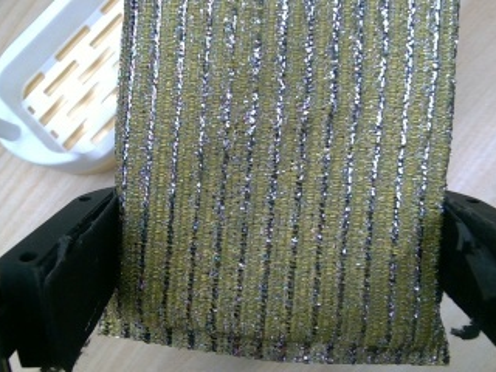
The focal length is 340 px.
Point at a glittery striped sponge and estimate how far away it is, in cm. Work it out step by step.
Location: (285, 104)
Edge pixels: (118, 173), (443, 183)
Size in pixels = √((443 - 118)² + (183 - 173)²) = 325 px
Real size ≈ 7.6 cm
Distance from the camera = focal length × real size / size in pixels = 340 × 7.6 / 325 = 8.0 cm
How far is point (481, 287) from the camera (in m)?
0.063
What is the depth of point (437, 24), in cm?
7.6
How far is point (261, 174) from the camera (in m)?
0.078
